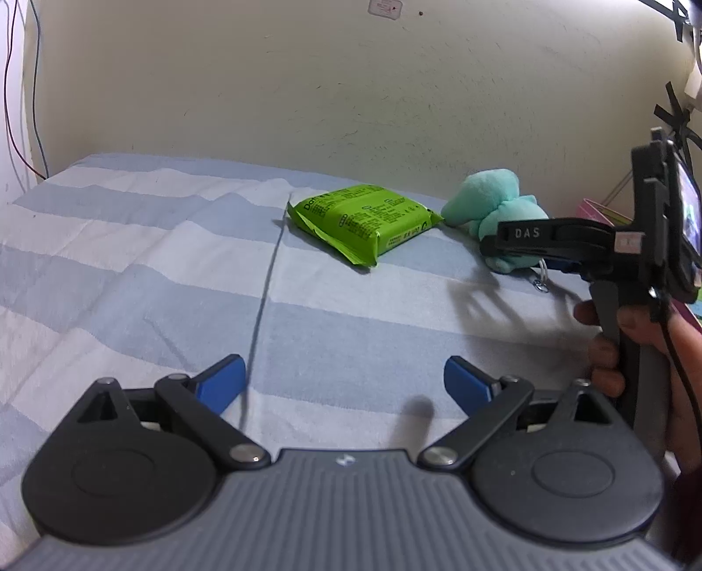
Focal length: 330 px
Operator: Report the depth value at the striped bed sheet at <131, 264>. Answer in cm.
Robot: 19.1 cm
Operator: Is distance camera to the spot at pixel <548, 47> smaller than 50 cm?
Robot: Yes
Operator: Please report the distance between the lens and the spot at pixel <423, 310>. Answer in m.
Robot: 0.208 m
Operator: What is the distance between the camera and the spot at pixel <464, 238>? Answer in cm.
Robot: 29.8 cm
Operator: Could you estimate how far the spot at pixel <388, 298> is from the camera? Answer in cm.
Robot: 21.1 cm
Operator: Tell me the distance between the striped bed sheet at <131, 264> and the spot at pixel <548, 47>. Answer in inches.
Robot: 18.4 in
